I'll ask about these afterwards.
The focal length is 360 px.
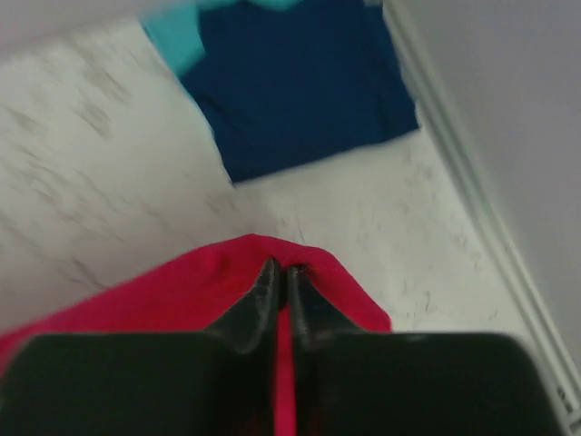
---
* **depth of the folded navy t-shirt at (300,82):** 0.383 m
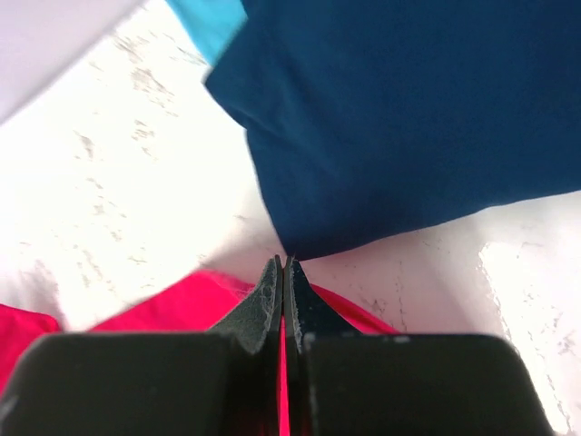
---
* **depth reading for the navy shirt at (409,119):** 0.192 m
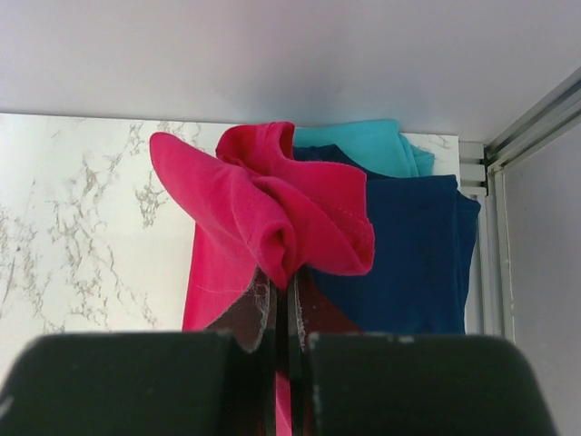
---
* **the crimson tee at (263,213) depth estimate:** 0.117 m
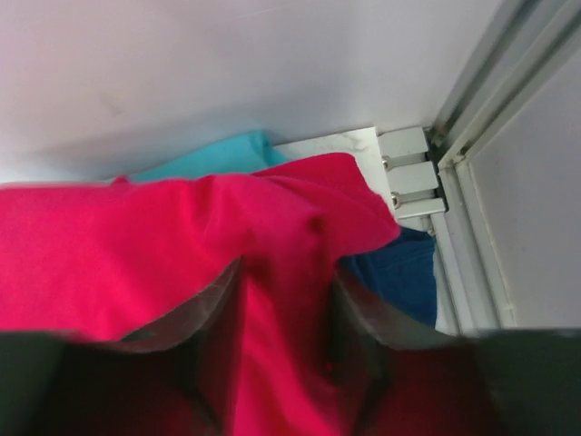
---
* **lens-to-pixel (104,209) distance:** 0.182 m
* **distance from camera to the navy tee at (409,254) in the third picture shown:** 0.357 m
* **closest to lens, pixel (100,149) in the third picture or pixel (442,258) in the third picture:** pixel (442,258) in the third picture
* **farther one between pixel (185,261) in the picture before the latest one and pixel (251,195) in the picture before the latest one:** pixel (185,261) in the picture before the latest one
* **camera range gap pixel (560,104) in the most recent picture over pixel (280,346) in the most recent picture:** 0.036 m
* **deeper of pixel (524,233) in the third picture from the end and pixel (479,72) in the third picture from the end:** pixel (524,233) in the third picture from the end
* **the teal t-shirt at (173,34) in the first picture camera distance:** 0.405 m
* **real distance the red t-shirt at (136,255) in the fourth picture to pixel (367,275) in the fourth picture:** 0.115 m
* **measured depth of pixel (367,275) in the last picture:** 0.179 m
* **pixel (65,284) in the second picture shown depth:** 0.405 m
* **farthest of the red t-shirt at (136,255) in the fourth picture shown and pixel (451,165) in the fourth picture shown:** pixel (451,165) in the fourth picture shown
